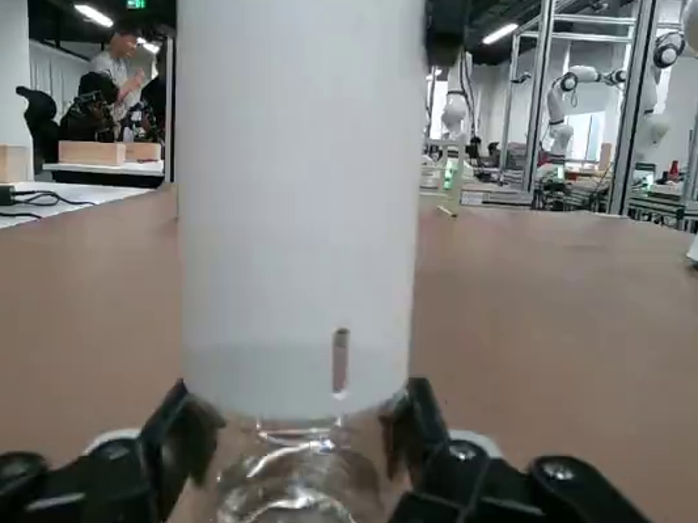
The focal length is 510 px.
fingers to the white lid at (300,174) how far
About 0.080 m straight-line.
